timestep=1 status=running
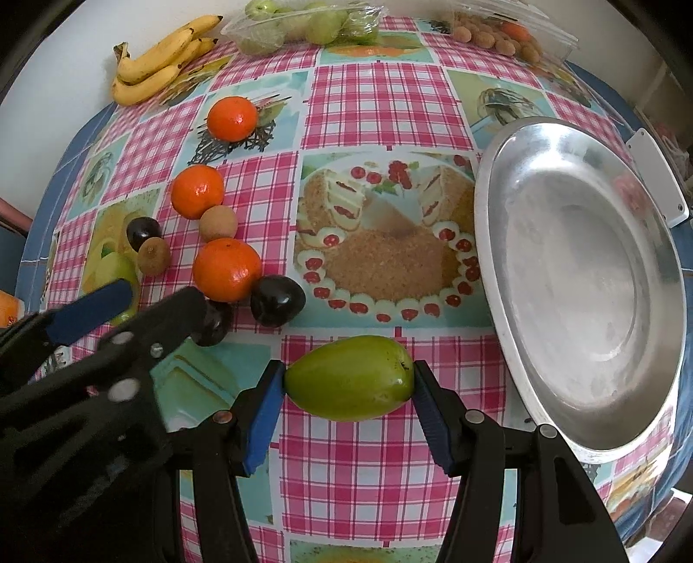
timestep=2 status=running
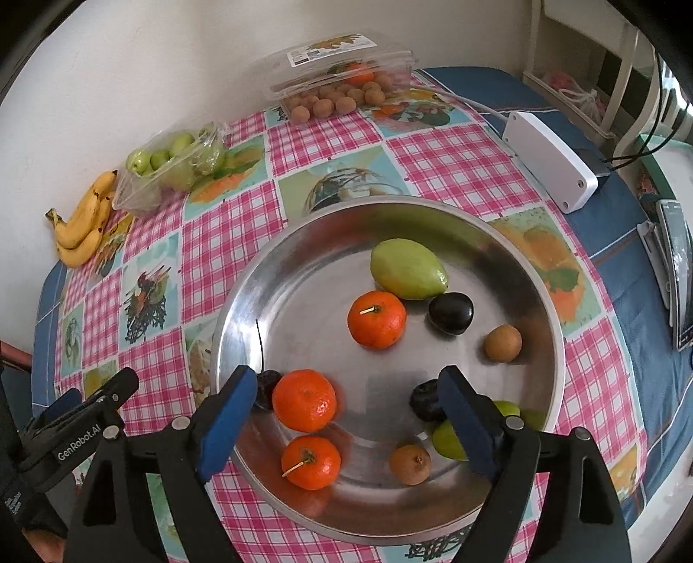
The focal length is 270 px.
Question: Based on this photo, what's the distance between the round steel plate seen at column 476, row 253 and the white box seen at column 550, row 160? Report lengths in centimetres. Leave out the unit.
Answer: 14.3

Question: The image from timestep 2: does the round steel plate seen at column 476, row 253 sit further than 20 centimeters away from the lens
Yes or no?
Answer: no

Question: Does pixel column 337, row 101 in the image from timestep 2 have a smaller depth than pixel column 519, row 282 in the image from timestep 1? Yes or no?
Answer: no

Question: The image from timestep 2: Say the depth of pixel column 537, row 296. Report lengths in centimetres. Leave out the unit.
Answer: 13.8

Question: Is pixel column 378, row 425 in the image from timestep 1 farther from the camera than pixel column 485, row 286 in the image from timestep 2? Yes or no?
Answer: no

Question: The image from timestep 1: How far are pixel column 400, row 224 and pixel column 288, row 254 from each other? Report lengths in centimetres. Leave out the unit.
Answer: 6.6

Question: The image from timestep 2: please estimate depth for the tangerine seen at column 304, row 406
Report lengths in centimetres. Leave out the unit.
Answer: 14.3

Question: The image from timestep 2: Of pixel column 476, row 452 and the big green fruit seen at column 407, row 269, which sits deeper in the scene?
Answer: big green fruit seen at column 407, row 269

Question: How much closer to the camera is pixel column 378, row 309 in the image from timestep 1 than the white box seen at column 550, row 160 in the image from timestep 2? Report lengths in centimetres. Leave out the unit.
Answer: 3.7

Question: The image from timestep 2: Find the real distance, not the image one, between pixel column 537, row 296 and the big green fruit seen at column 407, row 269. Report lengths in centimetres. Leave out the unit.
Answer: 8.9

